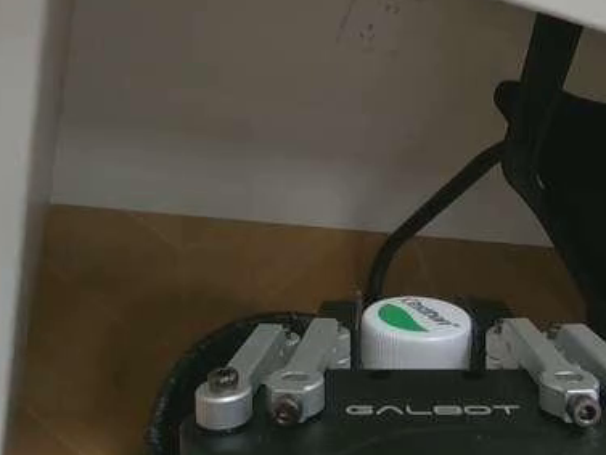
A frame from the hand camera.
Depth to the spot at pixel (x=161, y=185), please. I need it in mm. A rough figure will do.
949 mm

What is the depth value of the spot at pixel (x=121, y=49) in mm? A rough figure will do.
777 mm

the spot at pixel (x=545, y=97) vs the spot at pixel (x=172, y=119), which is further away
the spot at pixel (x=172, y=119)

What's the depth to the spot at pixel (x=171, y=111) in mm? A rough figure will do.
856 mm

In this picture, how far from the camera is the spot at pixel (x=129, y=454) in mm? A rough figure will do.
753 mm

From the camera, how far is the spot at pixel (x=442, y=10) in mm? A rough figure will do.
831 mm

